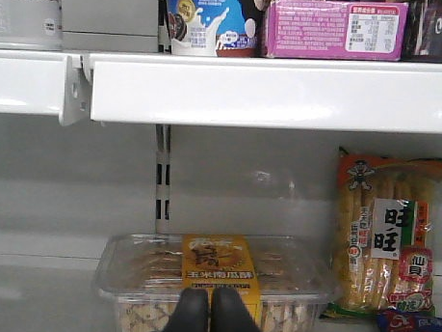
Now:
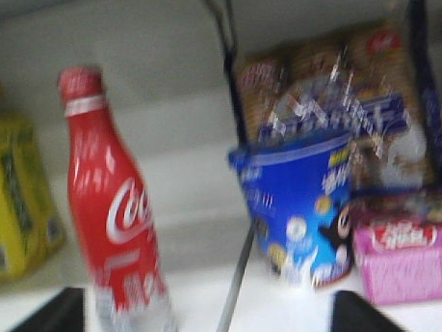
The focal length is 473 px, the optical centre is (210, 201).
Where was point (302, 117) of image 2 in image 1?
out of view
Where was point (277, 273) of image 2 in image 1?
[181, 36]
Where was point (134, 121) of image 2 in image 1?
out of view
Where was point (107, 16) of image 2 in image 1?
out of view
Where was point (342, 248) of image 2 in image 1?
[252, 21]
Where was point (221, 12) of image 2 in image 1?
out of view
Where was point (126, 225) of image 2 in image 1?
out of view
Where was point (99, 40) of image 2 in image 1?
out of view
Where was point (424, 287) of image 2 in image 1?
[325, 39]
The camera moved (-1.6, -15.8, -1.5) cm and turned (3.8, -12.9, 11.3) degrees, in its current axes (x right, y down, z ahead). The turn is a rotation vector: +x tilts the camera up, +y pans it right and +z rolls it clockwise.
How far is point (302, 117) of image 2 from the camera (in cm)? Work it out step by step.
Match in image 1: out of view, so can't triangulate
Depth: about 48.3 cm
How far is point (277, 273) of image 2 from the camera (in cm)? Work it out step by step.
Match in image 1: (181, 36)
Lens distortion: small
With the camera's turn undone = (181, 36) rotated by (-3.8, 12.9, -11.3) degrees = (259, 68)
Disparity in y = 68 - 273 = -205 px
Pixels from centre = 68 - 201 = -133 px
Depth = (focal length * move down - pixels from centre * move ahead) / disparity = (473 * (-15.8) - (-133) * (-1.5)) / (-205) = (-7473.4 - 199.5) / (-205) = -7672.9 / (-205) = 37.4 cm
